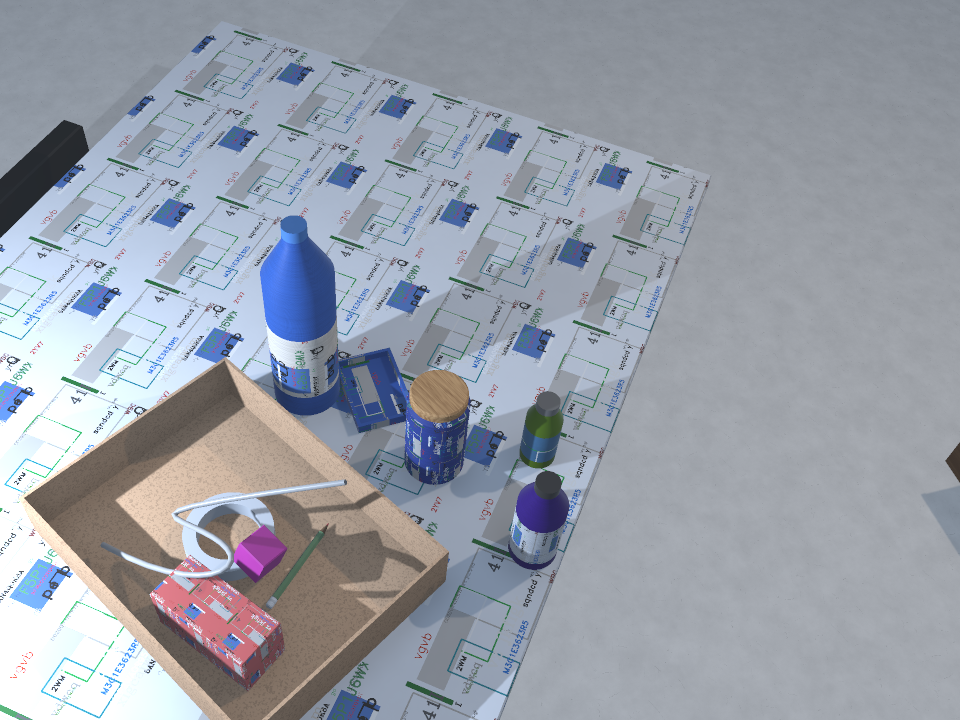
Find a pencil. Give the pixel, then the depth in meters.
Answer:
(296, 568), 1.238 meters

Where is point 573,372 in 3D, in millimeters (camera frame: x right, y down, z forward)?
(133, 18, 1473)

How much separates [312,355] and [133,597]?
1.159ft

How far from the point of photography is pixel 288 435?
1337 millimetres

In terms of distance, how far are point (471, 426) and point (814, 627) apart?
1224 millimetres

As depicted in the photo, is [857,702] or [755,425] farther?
[755,425]

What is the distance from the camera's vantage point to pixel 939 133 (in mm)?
3380

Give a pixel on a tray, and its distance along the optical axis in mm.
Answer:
[373, 389], 1423 mm

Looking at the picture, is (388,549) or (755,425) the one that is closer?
(388,549)

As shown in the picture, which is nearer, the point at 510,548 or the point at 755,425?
the point at 510,548

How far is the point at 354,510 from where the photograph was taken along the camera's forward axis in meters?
1.303

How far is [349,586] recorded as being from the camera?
1.238 metres

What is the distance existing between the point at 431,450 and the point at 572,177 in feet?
2.158

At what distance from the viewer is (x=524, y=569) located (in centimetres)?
127.4

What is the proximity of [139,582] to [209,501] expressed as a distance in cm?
13.5

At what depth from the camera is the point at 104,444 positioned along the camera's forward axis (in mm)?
1253

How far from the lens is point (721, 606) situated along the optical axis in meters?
2.261

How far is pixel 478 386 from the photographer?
144.4 cm

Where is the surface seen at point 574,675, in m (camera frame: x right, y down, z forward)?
(0.195, 0.650, 2.137)
